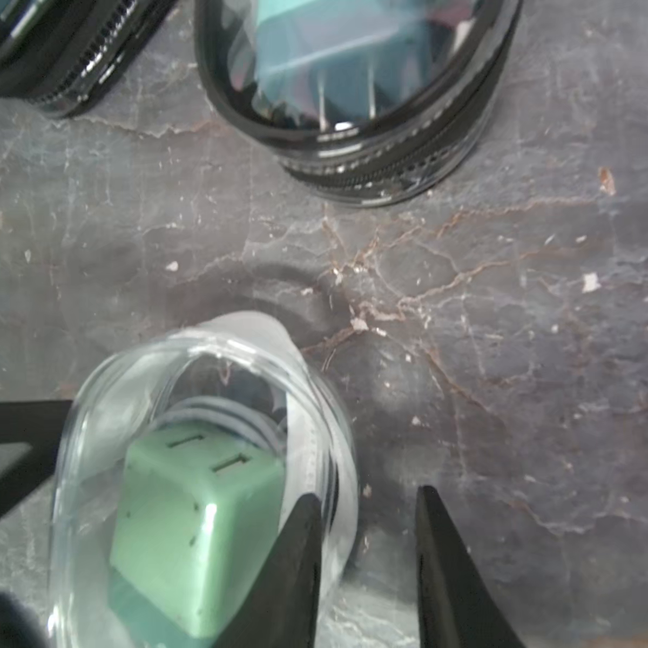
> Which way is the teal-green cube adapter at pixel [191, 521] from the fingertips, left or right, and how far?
4.2 cm left.
